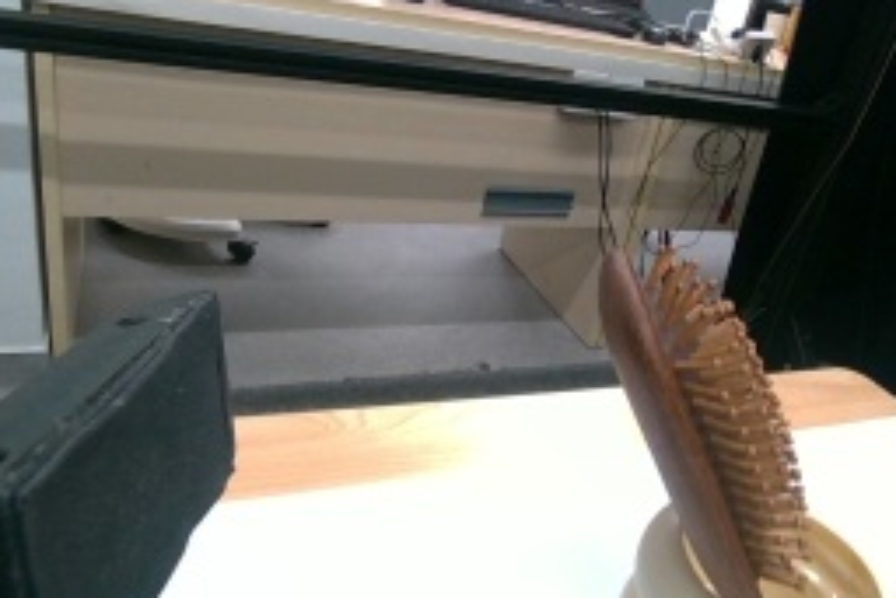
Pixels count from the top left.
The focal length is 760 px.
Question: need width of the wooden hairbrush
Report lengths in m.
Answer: around 0.041m

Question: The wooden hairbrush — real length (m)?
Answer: around 0.107m

